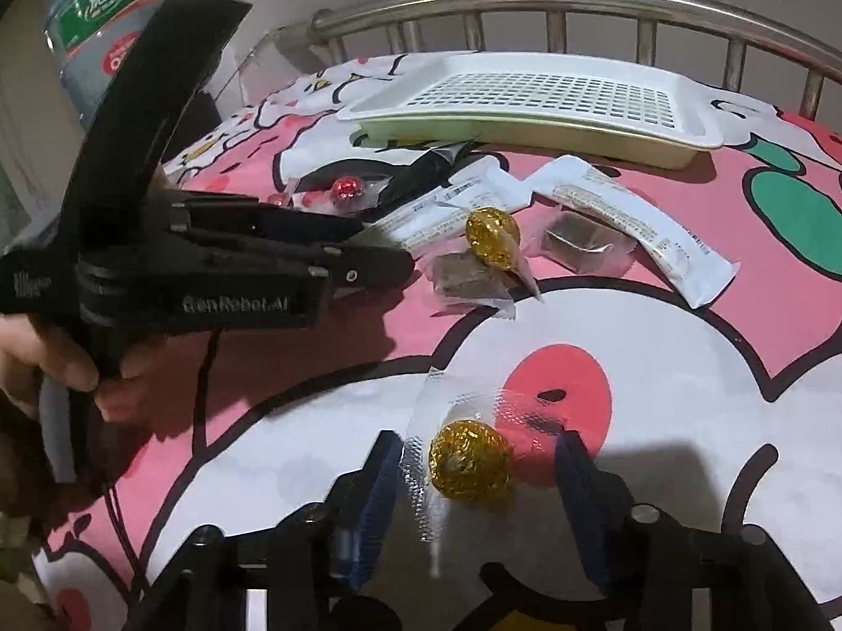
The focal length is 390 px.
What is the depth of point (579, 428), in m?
0.13
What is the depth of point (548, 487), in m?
0.12
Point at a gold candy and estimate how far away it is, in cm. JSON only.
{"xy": [469, 454], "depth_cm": 10.7}
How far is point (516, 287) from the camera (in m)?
0.17
